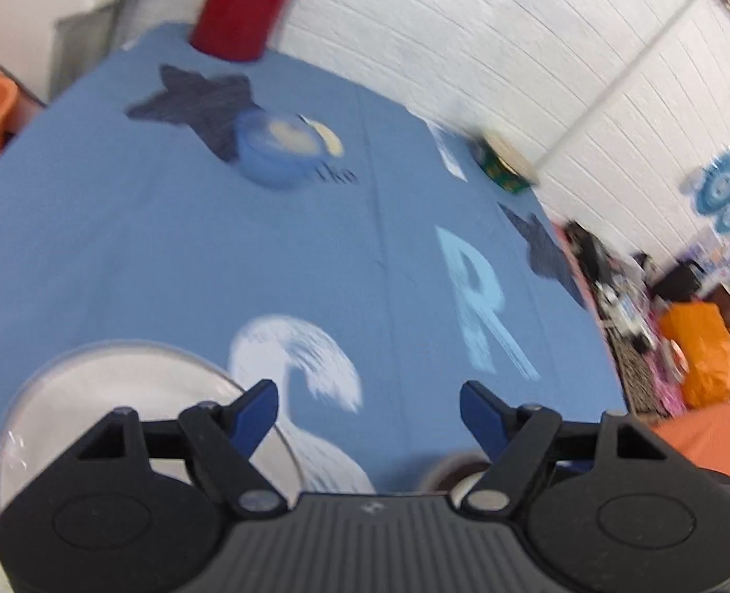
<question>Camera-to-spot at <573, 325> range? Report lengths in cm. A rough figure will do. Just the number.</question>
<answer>56</answer>
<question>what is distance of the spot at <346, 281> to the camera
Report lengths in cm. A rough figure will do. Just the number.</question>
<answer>37</answer>
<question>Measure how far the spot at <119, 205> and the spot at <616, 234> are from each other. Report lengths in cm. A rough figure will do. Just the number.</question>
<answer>132</answer>
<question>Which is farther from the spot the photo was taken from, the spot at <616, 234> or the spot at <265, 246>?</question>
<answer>spot at <616, 234></answer>
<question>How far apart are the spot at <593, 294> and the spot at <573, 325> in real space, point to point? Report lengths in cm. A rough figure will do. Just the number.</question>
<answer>44</answer>
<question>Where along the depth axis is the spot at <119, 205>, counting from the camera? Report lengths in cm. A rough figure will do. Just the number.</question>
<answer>28</answer>
